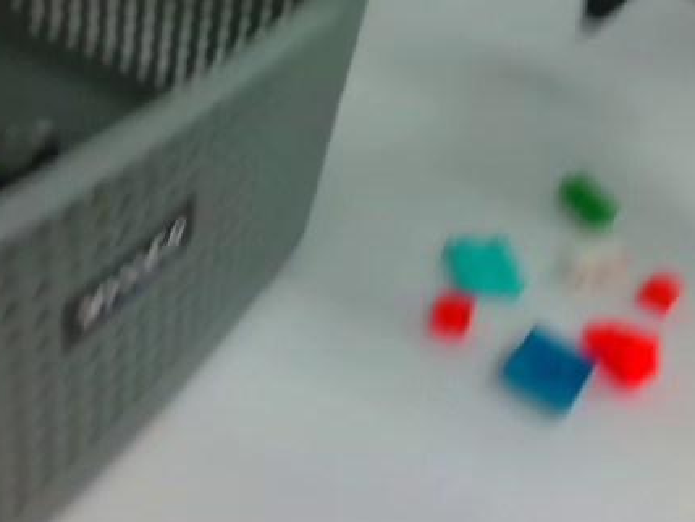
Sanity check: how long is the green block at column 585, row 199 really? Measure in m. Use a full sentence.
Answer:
The overall length of the green block at column 585, row 199 works out to 0.035 metres.
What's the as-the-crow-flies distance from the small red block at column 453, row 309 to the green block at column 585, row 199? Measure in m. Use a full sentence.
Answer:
distance from the small red block at column 453, row 309 to the green block at column 585, row 199 is roughly 0.127 metres
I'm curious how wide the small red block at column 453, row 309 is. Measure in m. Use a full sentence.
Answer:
Side to side, the width of the small red block at column 453, row 309 is about 0.017 metres.
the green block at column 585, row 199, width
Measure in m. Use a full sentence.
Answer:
The estimated width of the green block at column 585, row 199 is 0.022 metres.
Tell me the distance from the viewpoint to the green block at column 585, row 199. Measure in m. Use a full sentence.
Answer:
The green block at column 585, row 199 appears at a camera distance of 0.515 metres.
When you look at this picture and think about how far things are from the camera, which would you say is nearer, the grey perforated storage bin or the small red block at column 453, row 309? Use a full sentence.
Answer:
Of the small red block at column 453, row 309 and the grey perforated storage bin, the one nearer the lens is the grey perforated storage bin.
